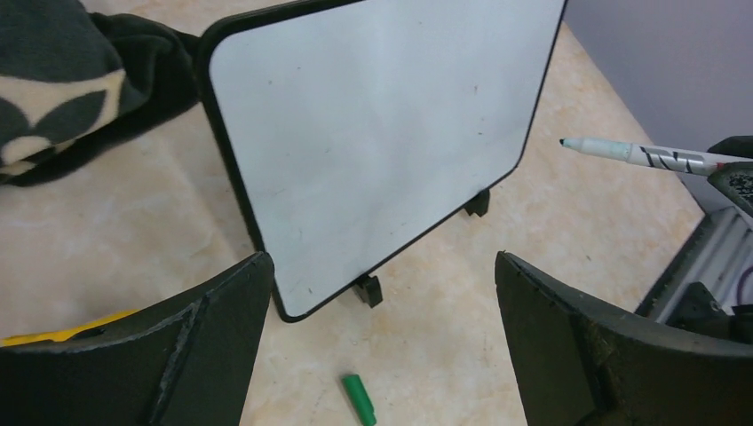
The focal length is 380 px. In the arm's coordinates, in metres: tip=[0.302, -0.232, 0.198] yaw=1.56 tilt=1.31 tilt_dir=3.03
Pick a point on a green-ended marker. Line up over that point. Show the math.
Green-ended marker: at (352, 381)
Going straight down, the gripper lands at: (301, 324)
Error right in the image ≈ 0.042 m
Error up in the image ≈ -0.041 m
Image right, in the arm's axes = (cos(yaw), sin(yaw)) = (cos(1.56), sin(1.56)) = (0.011, 1.000)
Image up, in the arm's axes = (-sin(yaw), cos(yaw)) = (-1.000, 0.011)
Move = error right × image right + error up × image up = 0.042 × (0.011, 1.000) + (-0.041) × (-1.000, 0.011) = (0.041, 0.042) m
Target = tip + move = (0.302, -0.232) + (0.041, 0.042) = (0.343, -0.190) m
Distance to move = √(0.041² + 0.042²) = 0.059 m
Lined up already (within 0.02 m)? 0.059 ≥ 0.02, so no
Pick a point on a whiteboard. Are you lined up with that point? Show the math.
Whiteboard: at (369, 95)
Going straight down, the gripper lands at: (301, 324)
Error right in the image ≈ 0.002 m
Error up in the image ≈ 0.105 m
Image right, in the arm's axes = (cos(yaw), sin(yaw)) = (cos(1.56), sin(1.56)) = (0.011, 1.000)
Image up, in the arm's axes = (-sin(yaw), cos(yaw)) = (-1.000, 0.011)
Move = error right × image right + error up × image up = 0.002 × (0.011, 1.000) + 0.105 × (-1.000, 0.011) = (-0.105, 0.003) m
Target = tip + move = (0.302, -0.232) + (-0.105, 0.003) = (0.197, -0.229) m
Distance to move = √((-0.105)² + 0.003²) = 0.105 m
Lined up (within 0.02 m)? 0.105 ≥ 0.02, so no
